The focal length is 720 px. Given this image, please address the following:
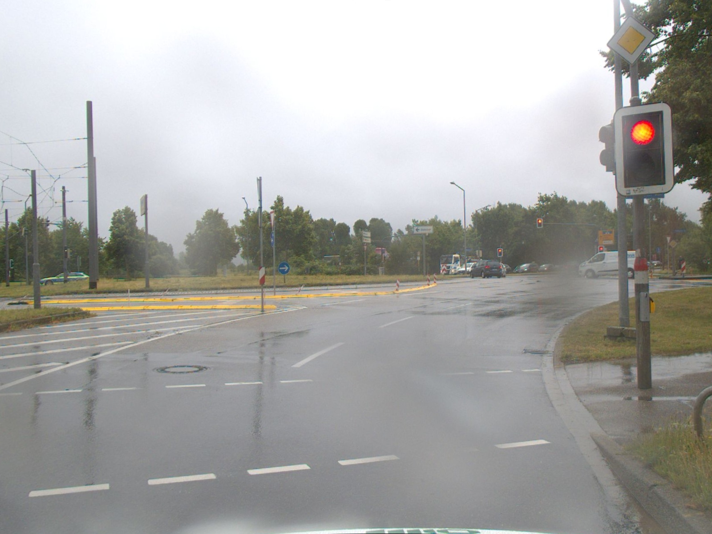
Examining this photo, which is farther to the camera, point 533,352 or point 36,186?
point 36,186

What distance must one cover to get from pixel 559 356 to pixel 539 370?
111 cm

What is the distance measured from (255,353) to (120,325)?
5143 mm

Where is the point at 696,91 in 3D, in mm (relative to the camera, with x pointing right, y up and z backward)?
(7448, 3648, -15408)

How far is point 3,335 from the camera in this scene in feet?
48.8

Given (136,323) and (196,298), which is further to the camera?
(196,298)

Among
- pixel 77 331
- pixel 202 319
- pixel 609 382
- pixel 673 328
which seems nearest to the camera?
pixel 609 382

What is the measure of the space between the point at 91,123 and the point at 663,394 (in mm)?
32215

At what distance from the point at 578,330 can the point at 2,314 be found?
514 inches

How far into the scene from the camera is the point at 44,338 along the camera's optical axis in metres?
13.8

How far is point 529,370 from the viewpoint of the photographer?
10167 mm

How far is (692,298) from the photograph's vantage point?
74.0 feet

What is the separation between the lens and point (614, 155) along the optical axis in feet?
26.9

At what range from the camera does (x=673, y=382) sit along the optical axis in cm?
864

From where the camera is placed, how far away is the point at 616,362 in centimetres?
1085

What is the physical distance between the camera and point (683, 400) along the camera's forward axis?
7.56m

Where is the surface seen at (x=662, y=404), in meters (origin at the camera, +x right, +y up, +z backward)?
(3.27, -1.40, -7.54)

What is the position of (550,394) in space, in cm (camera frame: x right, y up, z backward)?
(230, -144, -842)

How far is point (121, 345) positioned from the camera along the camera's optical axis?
1304 centimetres

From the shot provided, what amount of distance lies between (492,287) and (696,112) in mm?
18207

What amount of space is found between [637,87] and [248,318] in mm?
12203

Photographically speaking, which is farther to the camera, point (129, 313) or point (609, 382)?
point (129, 313)

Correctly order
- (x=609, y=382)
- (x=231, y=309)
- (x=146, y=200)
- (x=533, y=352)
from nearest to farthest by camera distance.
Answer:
(x=609, y=382) < (x=533, y=352) < (x=231, y=309) < (x=146, y=200)
